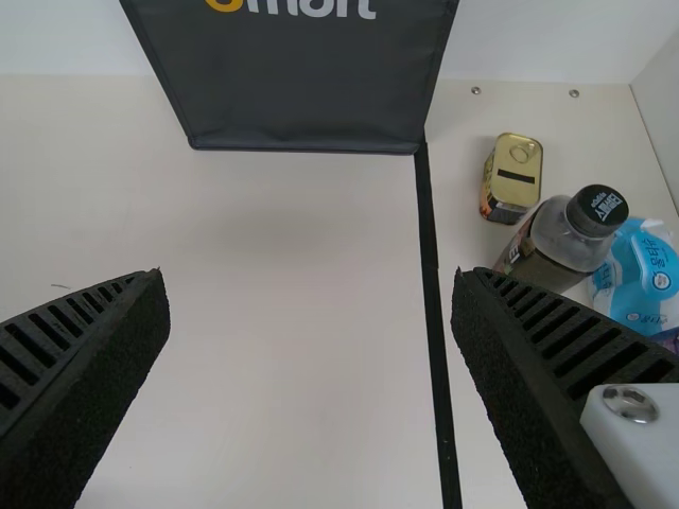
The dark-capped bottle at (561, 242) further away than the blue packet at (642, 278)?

No

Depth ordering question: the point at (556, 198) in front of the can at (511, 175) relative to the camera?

Yes

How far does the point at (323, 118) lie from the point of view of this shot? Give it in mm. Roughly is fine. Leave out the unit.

496

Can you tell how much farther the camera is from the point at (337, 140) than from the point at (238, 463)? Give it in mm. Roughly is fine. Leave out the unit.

140

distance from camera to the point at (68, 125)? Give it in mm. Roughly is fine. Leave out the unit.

559

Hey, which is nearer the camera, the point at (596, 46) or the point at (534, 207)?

point at (534, 207)

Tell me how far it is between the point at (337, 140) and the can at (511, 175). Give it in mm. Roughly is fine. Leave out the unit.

214

